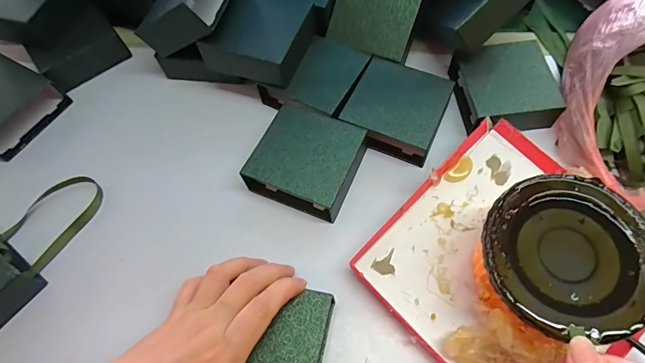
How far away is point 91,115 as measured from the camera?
473 mm

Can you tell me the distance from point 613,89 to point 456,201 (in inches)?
7.43

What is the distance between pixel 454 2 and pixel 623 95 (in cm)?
20.2

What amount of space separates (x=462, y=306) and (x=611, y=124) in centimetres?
22.8

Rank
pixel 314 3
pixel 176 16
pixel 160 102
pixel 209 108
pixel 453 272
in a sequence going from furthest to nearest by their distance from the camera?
pixel 209 108
pixel 160 102
pixel 314 3
pixel 176 16
pixel 453 272

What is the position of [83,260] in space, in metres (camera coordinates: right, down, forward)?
(-0.345, 0.114, 0.578)

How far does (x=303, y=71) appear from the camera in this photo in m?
0.412

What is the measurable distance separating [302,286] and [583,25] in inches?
16.89

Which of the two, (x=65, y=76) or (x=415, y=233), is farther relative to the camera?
(x=65, y=76)

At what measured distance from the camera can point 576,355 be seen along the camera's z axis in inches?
8.86

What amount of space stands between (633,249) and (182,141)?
0.529 m

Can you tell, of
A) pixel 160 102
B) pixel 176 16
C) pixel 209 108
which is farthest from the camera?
pixel 209 108

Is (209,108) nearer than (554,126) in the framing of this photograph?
No

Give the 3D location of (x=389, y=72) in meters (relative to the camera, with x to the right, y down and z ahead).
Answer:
(0.071, -0.114, 0.402)

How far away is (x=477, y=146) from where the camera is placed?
1.203 ft

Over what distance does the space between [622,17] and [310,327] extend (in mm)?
425

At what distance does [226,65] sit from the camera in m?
0.396

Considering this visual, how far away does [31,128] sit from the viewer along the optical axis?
0.431 metres

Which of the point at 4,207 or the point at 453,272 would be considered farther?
the point at 4,207

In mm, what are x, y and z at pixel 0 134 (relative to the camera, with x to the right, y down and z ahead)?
(-319, -46, 402)

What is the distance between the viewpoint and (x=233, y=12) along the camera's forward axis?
0.397m

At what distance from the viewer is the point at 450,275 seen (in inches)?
12.98

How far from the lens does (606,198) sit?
0.269 metres
